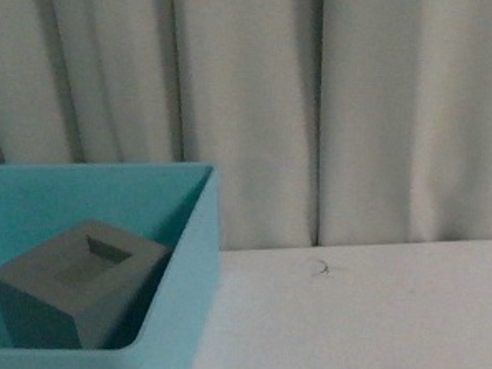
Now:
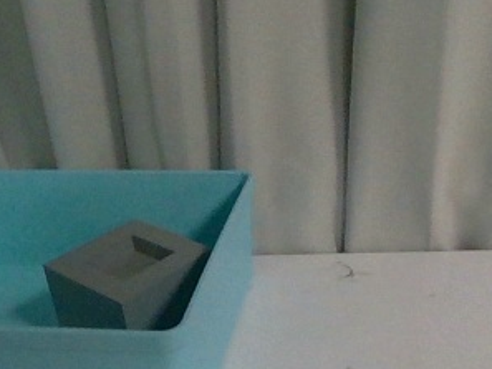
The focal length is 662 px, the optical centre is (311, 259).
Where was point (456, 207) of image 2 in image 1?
[436, 197]
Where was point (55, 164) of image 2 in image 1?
[2, 157]
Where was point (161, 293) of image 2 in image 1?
[118, 301]
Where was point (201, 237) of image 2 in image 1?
[162, 237]
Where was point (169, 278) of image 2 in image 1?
[127, 285]
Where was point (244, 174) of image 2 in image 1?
[208, 167]
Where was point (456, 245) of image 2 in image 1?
[436, 236]
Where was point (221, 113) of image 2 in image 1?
[182, 100]
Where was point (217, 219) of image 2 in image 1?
[180, 216]
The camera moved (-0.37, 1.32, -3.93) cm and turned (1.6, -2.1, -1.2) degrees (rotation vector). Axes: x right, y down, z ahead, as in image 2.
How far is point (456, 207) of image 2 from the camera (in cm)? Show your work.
Match in image 1: (436, 197)
Lens distortion: small
With the camera's turn undone = (436, 197) rotated by (-1.6, 2.1, 1.2) degrees = (462, 218)
Parallax in y = 218 − 207 = 11 px
Pixels from centre = 218 − 259 = -41 px
Depth = (focal length × move down − pixels from centre × move ahead) ÷ parallax = (662 × 1.32 − (-41) × (-3.93)) ÷ 11 = (873.84 − 161.13) ÷ 11 = 712.71 ÷ 11 = 64.8 cm
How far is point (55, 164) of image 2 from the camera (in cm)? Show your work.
Match in image 1: (2, 157)
Lens distortion: small
With the camera's turn undone = (2, 157) rotated by (-1.6, 2.1, 1.2) degrees = (34, 171)
Parallax in x = 34 − 55 = -21 px
Pixels from centre = 34 − 311 = -277 px
Depth = (focal length × move right − pixels from centre × move ahead) ÷ parallax = (662 × (-0.37) − (-277) × (-3.93)) ÷ (-21) = (-244.94 − 1088.61) ÷ (-21) = -1333.55 ÷ (-21) = 63.5 cm
